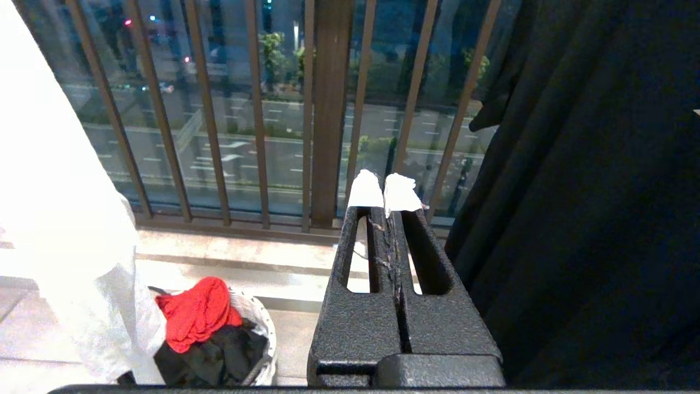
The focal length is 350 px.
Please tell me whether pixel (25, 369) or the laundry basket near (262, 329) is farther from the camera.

pixel (25, 369)

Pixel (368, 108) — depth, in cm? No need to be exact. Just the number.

89

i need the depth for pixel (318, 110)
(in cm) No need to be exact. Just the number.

88

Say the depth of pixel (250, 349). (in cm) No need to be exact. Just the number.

79

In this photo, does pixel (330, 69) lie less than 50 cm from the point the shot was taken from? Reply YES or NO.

NO

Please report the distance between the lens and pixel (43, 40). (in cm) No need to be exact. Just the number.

83

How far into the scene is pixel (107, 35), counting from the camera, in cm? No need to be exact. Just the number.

81

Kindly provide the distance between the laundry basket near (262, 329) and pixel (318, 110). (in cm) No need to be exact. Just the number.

56

